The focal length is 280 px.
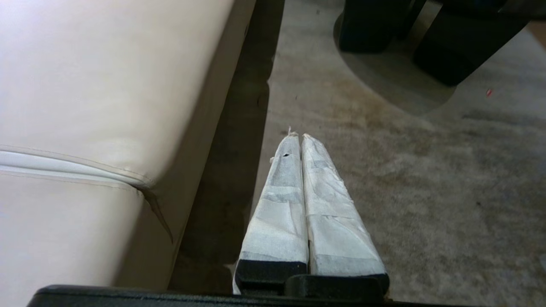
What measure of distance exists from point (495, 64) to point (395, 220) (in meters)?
1.196

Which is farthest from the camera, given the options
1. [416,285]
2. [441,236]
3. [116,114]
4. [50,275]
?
[441,236]

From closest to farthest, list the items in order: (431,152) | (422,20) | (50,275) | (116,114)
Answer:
(50,275), (116,114), (431,152), (422,20)

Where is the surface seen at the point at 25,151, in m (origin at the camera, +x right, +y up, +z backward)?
(-0.306, 0.009, -0.344)

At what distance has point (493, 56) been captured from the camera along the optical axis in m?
1.454

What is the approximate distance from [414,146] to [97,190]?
3.294 ft

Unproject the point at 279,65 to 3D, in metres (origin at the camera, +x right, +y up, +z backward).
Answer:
(0.030, 0.402, -1.198)

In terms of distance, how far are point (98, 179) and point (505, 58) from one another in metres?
1.929

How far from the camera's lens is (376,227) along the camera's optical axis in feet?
2.653

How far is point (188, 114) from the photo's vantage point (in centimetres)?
43.1

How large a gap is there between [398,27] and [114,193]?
1342 millimetres

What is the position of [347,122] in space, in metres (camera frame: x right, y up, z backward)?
(0.284, 0.135, -1.043)

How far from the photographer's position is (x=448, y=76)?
122.0 centimetres

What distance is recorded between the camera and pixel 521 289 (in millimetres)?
753

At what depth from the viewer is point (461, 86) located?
1.268 metres

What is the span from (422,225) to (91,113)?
870 mm

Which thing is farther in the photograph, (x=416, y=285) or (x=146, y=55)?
(x=416, y=285)

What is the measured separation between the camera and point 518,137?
1110 mm

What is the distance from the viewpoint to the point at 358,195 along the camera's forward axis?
0.863 metres

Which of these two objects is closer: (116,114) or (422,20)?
(116,114)

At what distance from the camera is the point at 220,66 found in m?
0.600

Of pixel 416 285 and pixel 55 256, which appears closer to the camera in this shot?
pixel 55 256

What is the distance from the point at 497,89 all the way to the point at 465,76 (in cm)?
25.6
